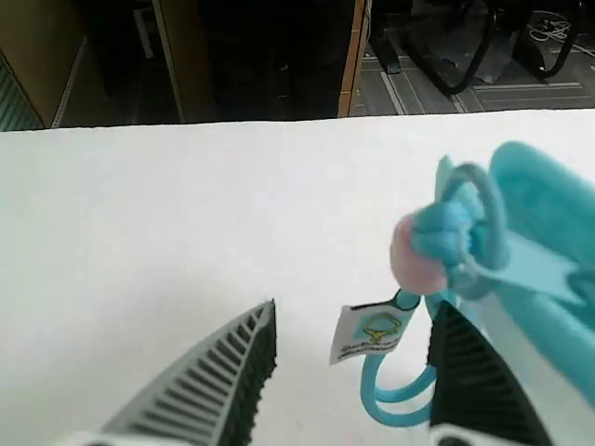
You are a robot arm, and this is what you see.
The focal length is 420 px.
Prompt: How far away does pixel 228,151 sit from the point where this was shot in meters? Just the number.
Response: 0.380

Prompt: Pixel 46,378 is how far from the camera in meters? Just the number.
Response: 0.248

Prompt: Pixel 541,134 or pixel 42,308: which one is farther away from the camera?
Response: pixel 541,134

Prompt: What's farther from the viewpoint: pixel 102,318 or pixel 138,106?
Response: pixel 138,106

